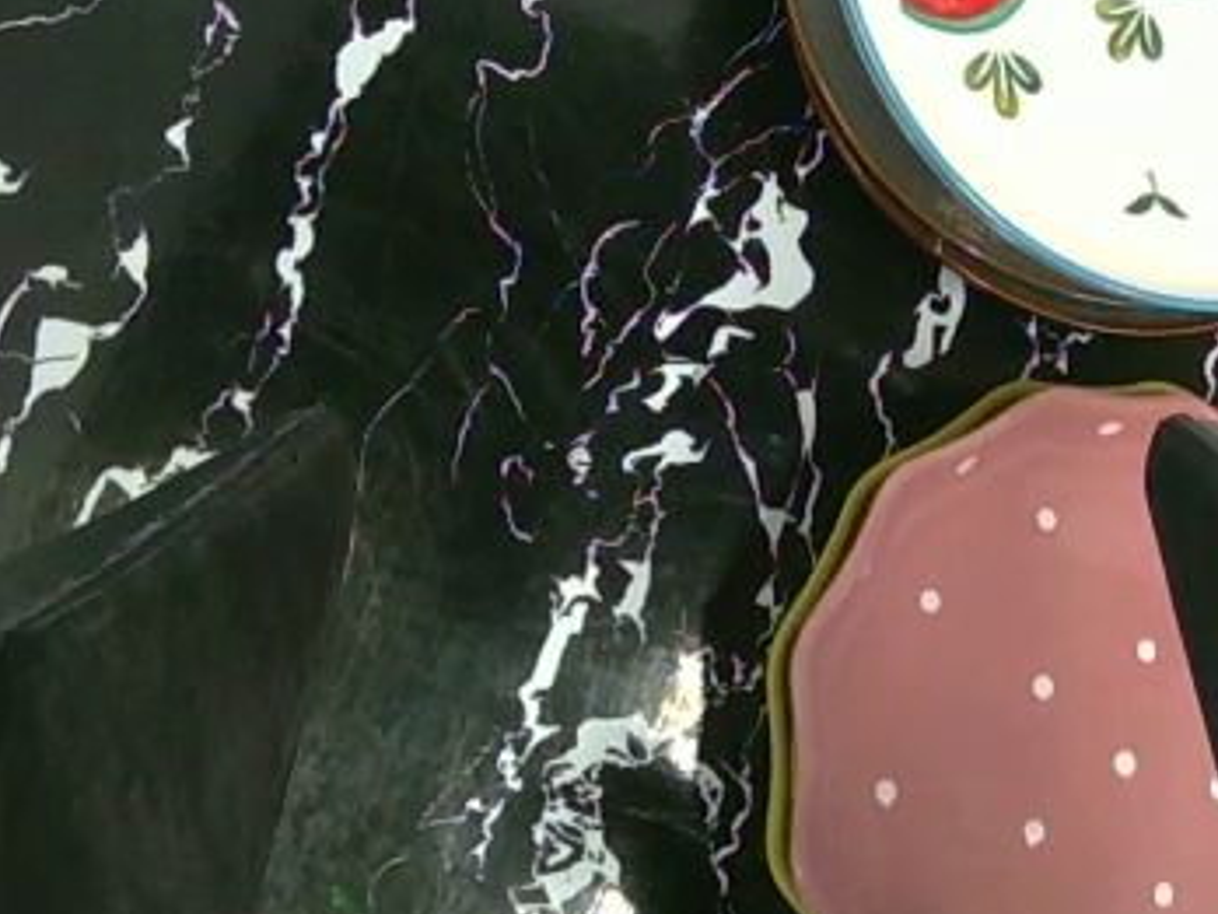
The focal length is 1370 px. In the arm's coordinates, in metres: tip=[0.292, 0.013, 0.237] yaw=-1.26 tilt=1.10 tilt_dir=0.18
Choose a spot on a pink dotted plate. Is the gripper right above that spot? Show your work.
Pink dotted plate: at (1002, 828)
Where the gripper would land: (548, 523)
Offset right in the image ≈ 0.117 m
Offset up in the image ≈ -0.077 m
Image right, in the arm's axes = (cos(yaw), sin(yaw)) = (cos(-1.26), sin(-1.26)) = (0.306, -0.952)
Image up, in the arm's axes = (-sin(yaw), cos(yaw)) = (0.952, 0.306)
Move = offset right * image right + offset up * image up = 0.117 * (0.306, -0.952) + (-0.077) * (0.952, 0.306) = (-0.038, -0.135) m
Target = tip + move = (0.292, 0.013) + (-0.038, -0.135) = (0.254, -0.122) m
Length of the move = sqrt((-0.038)^2 + (-0.135)^2) = 0.140 m
Lined up (within 0.02 m)? 0.140 >= 0.02, so no
